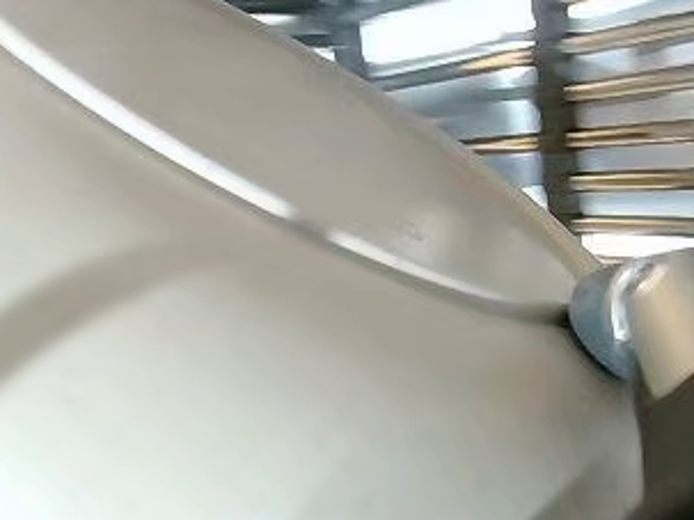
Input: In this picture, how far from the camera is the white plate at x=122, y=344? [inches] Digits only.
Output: 3
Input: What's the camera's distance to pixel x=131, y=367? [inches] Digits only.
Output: 3
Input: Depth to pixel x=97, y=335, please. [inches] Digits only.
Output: 3
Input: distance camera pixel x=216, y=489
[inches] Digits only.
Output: 3
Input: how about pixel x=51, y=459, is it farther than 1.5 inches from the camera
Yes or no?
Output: yes
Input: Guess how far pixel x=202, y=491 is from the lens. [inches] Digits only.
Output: 3
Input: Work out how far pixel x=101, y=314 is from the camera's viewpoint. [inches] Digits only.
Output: 3
